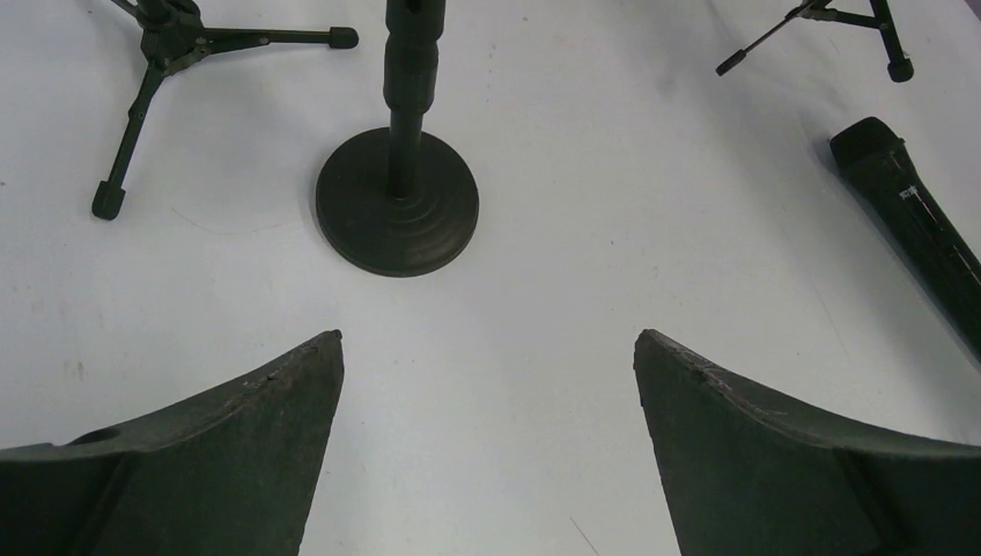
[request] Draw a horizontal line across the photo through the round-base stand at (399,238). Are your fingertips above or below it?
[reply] below
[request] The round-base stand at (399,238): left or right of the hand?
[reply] left
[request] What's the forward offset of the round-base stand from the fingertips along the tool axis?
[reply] 14.8 centimeters
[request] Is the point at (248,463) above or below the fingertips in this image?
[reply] below
